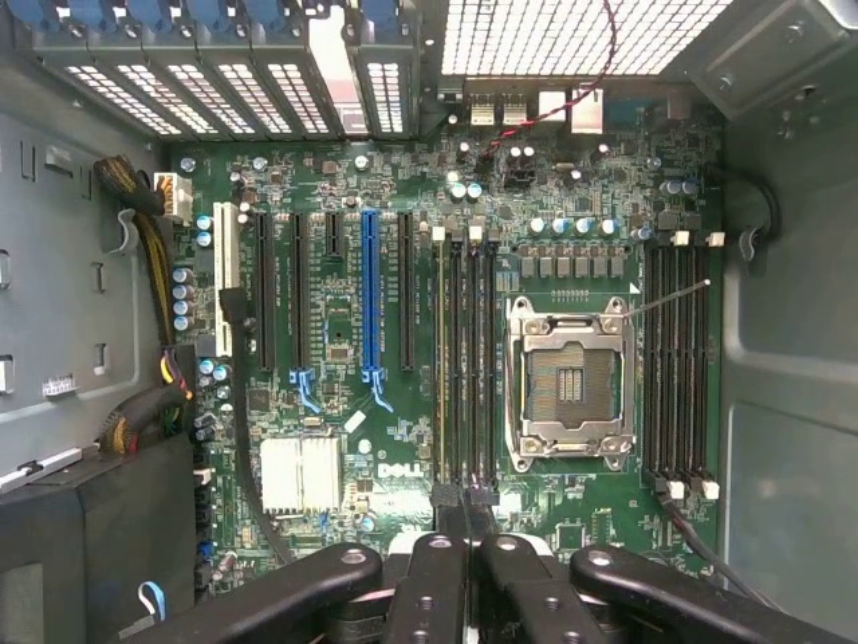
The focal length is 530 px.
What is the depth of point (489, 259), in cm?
30.7
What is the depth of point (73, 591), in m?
0.19
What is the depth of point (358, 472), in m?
0.31
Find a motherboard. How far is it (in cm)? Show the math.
Position in the image: (516, 381)
Edge pixels: (197, 355), (719, 335)
Size in pixels = √((719 - 197)² + (355 - 335)²) = 522 px
Actual size ≈ 30.8 cm
Depth = focal length × actual size / size in pixels = 530 × 30.8 / 522 = 31.3 cm
